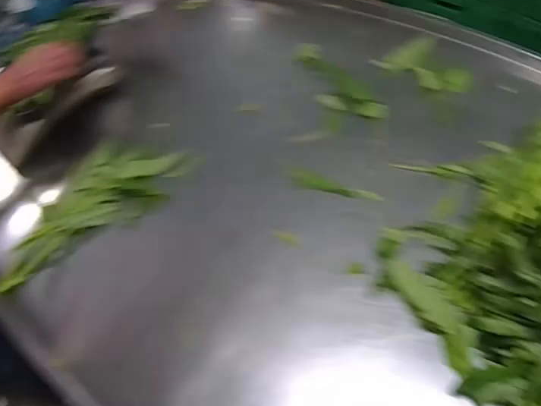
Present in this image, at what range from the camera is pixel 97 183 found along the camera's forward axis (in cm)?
86.2

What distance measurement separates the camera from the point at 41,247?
0.77 metres

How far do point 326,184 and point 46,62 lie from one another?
0.57 metres

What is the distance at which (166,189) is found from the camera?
82.1 cm

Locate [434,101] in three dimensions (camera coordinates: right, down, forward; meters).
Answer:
(0.326, -0.211, 0.888)

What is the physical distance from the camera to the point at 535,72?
0.89 metres

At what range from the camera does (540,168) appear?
48.4 centimetres

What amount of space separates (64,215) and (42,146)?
0.888 feet

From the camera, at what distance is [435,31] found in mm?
1036

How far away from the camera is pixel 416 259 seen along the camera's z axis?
25.76 inches

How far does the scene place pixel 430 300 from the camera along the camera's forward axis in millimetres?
610

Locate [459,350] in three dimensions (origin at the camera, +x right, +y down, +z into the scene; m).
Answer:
(0.250, 0.193, 0.559)

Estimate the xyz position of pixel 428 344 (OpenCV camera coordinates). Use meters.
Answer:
(0.214, 0.192, 0.590)

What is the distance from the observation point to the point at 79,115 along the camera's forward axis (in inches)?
39.36
